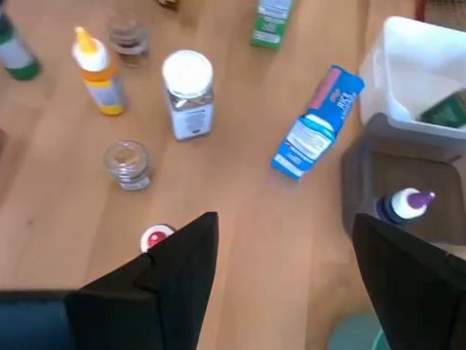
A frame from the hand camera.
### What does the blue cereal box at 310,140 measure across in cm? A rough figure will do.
3

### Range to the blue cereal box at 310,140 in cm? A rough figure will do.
30

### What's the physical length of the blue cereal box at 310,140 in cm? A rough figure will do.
13

